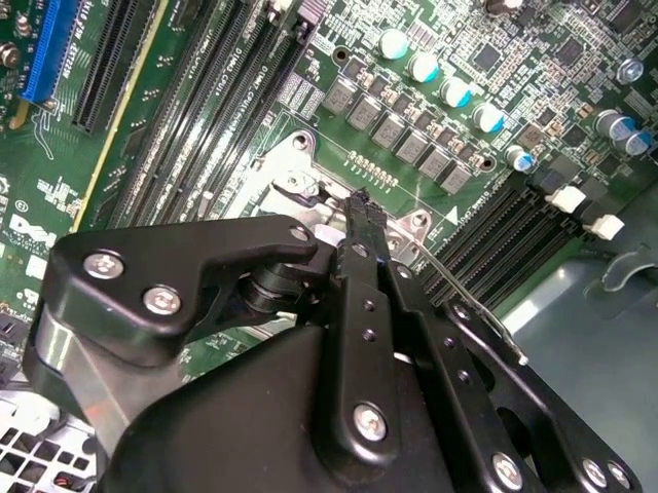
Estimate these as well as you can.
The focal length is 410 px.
Input: is point (166, 15) closer than 7.6 centimeters to the camera
Output: no
Input: Which object has the greater depth, point (532, 268) or point (450, 77)?
Output: point (532, 268)
Input: Range to point (450, 332) (cm)?
Output: 9.9 centimeters
Input: Looking at this photo, what's the depth of point (305, 95) (cm)?
Output: 14.1 centimeters
Input: What distance is point (610, 310) from the camera at (cm)?
Output: 14.8 centimeters
Input: Can you tell how far point (355, 274) is from the camera (cm)?
Output: 10.7 centimeters
